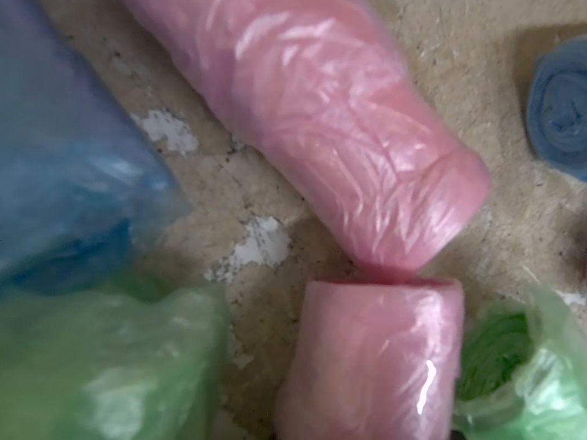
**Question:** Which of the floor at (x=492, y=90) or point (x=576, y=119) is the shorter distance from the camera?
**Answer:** point (x=576, y=119)

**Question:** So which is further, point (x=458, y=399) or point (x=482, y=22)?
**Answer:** point (x=482, y=22)

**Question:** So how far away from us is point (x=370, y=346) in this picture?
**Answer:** 2.8 in

